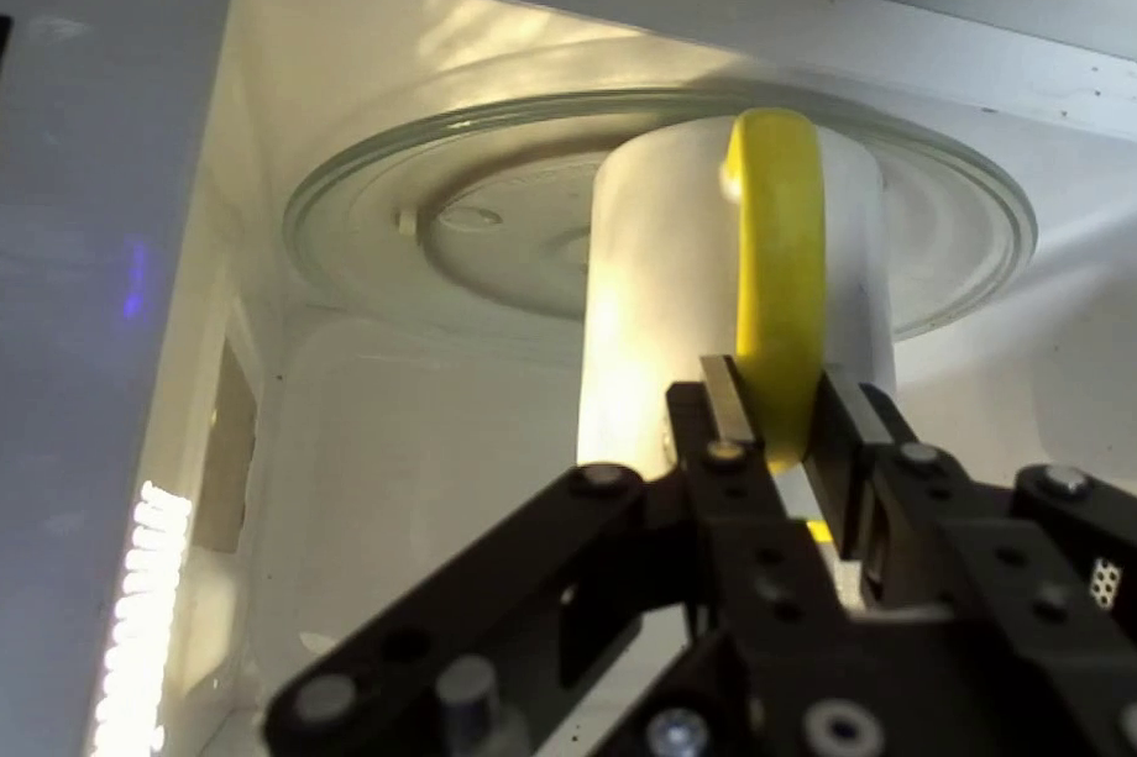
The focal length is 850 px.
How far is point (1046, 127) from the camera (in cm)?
24.1
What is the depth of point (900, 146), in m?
0.23
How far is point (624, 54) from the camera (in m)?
0.21
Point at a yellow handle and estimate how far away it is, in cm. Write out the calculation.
Location: (774, 147)
Opposite edges: (769, 109), (791, 464)
Apparent span = √((791 - 769)² + (464 - 109)²) = 356 px
True span ≈ 7.1 cm
Depth = focal length · true span / apparent span = 850 · 7.1 / 356 = 17.0 cm
